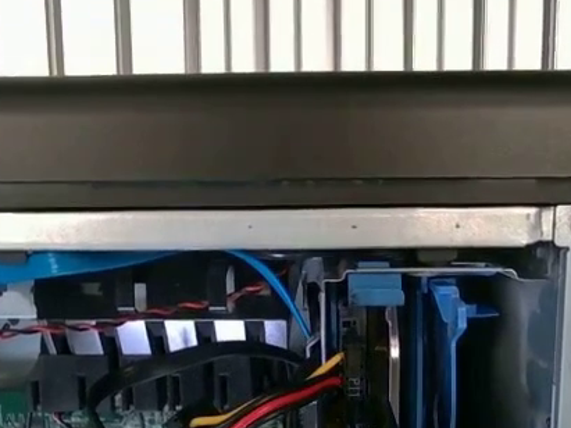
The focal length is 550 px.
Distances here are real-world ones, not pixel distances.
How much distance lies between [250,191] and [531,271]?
3.45 inches

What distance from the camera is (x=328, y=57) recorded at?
32.5 centimetres

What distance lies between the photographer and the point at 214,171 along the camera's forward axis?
0.150m

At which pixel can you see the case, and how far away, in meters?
(285, 229), 0.151 meters

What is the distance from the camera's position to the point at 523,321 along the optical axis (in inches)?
7.30

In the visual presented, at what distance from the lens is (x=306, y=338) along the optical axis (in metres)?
0.218

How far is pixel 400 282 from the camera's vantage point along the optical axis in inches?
6.47

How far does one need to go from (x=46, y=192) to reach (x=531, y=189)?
13.3 cm

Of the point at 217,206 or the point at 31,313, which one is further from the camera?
the point at 31,313

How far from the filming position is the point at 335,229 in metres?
0.150

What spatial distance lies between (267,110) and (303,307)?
0.094m

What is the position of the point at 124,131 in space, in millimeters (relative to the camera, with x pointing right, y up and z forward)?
(-43, 22, 152)

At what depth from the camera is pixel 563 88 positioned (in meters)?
0.147

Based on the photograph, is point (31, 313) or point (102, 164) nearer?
point (102, 164)

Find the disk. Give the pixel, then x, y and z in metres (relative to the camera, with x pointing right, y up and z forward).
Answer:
(371, 382), at (0.028, -0.054, 0.170)

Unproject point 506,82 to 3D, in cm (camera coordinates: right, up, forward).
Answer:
(6.0, 3.6, 14.9)

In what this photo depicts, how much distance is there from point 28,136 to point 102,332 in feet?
0.349

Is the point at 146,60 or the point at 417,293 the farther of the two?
the point at 146,60

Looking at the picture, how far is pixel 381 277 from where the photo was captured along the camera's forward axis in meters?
0.166
